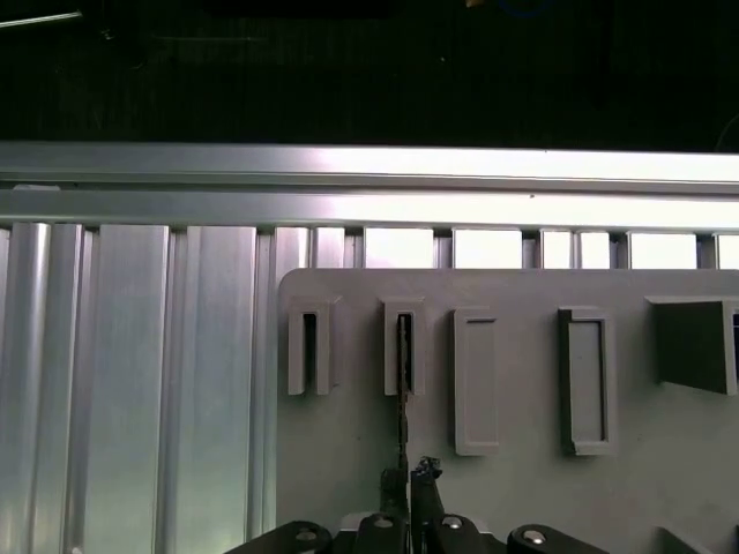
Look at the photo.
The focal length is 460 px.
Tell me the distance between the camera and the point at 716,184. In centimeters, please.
20.5 centimetres

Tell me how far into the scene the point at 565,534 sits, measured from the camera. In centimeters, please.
10.7 centimetres

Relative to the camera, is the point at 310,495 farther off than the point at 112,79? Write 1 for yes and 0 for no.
0

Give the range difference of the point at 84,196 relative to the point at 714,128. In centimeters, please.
-81.3 centimetres

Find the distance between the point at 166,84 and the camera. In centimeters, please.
98.4 centimetres

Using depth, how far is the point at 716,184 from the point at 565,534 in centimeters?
18.1 centimetres

